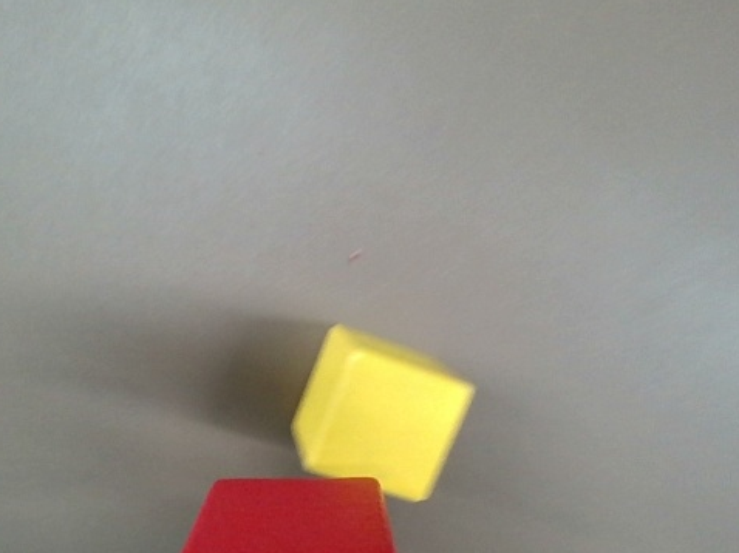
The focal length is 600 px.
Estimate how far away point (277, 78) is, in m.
0.231
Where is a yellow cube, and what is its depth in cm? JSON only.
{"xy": [381, 411], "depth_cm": 22.0}
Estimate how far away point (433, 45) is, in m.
0.237
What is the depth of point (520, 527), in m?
0.301
